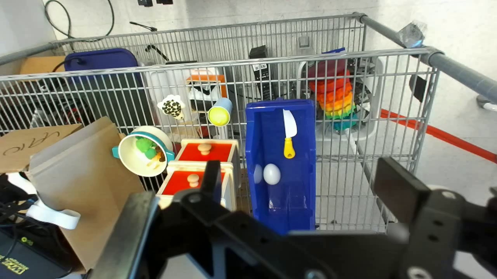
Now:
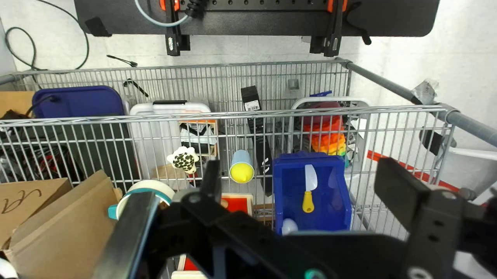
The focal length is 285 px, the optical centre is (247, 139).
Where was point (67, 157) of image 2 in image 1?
[88, 109]
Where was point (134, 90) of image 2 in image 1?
[155, 55]
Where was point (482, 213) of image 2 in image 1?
on the gripper
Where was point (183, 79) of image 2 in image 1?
[197, 41]
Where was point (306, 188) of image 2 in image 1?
[286, 135]
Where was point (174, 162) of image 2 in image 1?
[163, 108]
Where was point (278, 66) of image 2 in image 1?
[291, 24]
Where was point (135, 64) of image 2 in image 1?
[154, 29]
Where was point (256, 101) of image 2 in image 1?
[264, 60]
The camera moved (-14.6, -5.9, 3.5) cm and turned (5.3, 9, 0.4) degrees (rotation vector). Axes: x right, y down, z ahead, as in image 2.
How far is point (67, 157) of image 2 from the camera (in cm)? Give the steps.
In image 1: (88, 109)
Lens distortion: small
Without the rotation = (88, 109) rotated by (-5.3, -9, -0.4) degrees = (24, 135)
Parallax in x = 24 - 67 = -43 px
Pixels from centre = 24 - 247 = -223 px
Depth = (focal length * move right - pixels from centre * move ahead) / parallax = (285 * (-14.6) - (-223) * 3.5) / (-43) = (-4161 - (-780.5)) / (-43) = -3380.5 / (-43) = 78.6 cm
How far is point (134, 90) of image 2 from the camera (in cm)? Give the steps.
In image 1: (155, 55)
Lens distortion: small
Without the rotation = (155, 55) rotated by (-5.3, -9, -0.4) degrees = (105, 79)
Parallax in x = 105 - 134 = -29 px
Pixels from centre = 105 - 247 = -142 px
Depth = (focal length * move right - pixels from centre * move ahead) / parallax = (285 * (-14.6) - (-142) * 3.5) / (-29) = (-4161 - (-497)) / (-29) = -3664 / (-29) = 126.3 cm
